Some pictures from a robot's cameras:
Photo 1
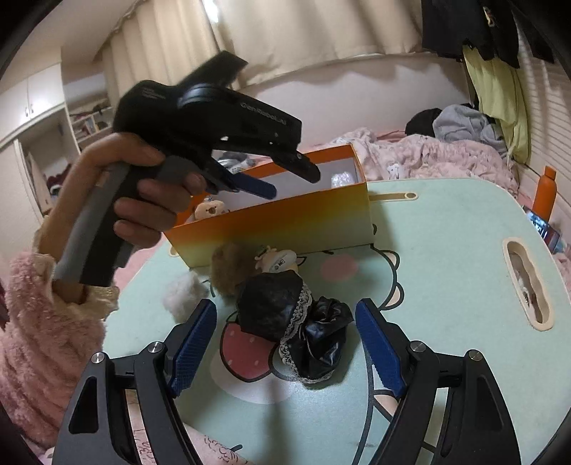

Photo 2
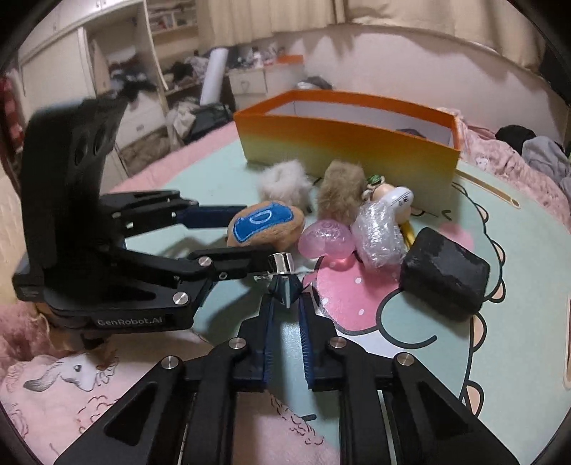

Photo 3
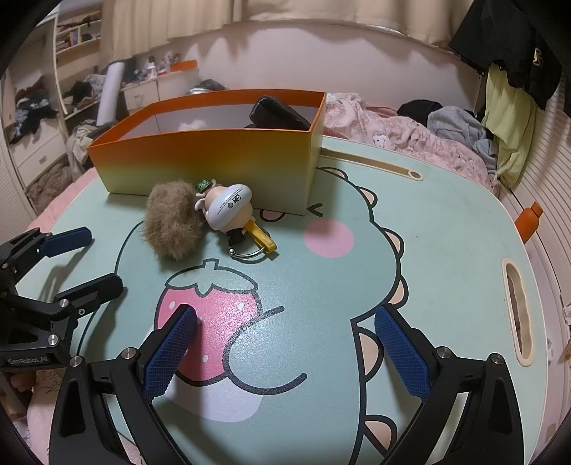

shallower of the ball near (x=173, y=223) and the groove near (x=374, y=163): The ball.
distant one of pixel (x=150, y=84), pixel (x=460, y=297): Pixel (x=150, y=84).
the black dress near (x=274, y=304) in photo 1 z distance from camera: 4.9 in.
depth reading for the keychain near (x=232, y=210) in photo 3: 5.1 in.
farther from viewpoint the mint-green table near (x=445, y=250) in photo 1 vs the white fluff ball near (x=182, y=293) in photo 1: The white fluff ball.
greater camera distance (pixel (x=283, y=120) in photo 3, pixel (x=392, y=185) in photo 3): Pixel (x=392, y=185) in photo 3.
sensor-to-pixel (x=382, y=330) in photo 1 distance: 3.3 in.
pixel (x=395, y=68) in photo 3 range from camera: 32.7 in.
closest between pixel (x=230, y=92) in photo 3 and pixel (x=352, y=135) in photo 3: Pixel (x=230, y=92) in photo 3.
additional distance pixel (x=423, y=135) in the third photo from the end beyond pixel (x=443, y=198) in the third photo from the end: 25.8 in.
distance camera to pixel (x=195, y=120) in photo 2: 55.9 in.
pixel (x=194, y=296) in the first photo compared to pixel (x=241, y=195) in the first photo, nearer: Pixel (x=194, y=296) in the first photo.
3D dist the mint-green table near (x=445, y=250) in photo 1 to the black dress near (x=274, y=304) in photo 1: 6.4 in.
